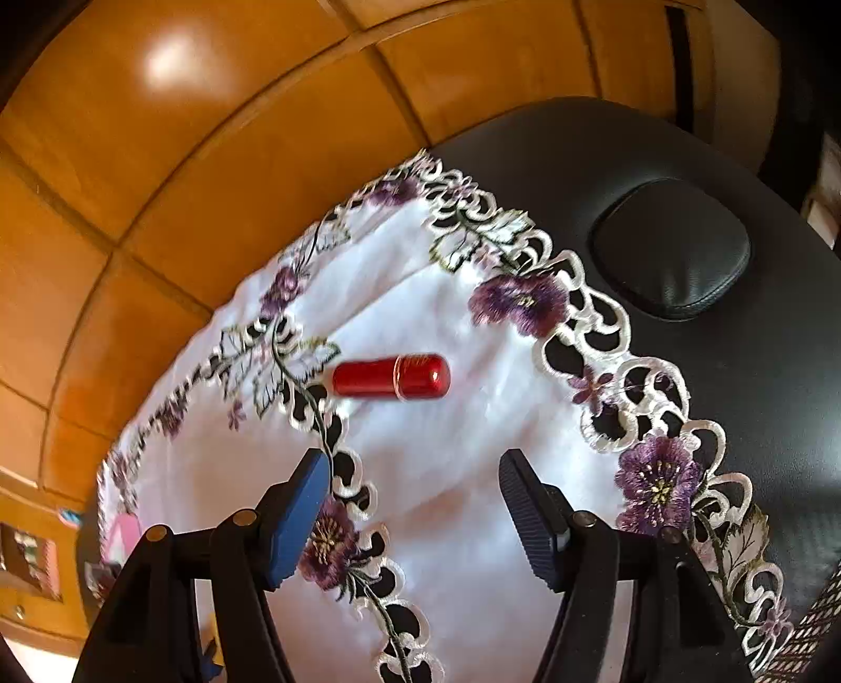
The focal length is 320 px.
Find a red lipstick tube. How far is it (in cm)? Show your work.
Pixel: (404, 378)
Edge pixels: (389, 357), (392, 397)
Size in the image = sqrt((392 - 389)**2 + (397 - 357)**2) = 40 px
Real size ~ 2.3 cm
Depth = focal length * real size / size in the image = 320 * 2.3 / 40 = 18.4 cm
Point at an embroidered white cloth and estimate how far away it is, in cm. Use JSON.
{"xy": [419, 264], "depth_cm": 23.4}
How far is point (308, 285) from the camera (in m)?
0.279
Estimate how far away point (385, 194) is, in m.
0.292
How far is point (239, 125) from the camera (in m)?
0.242
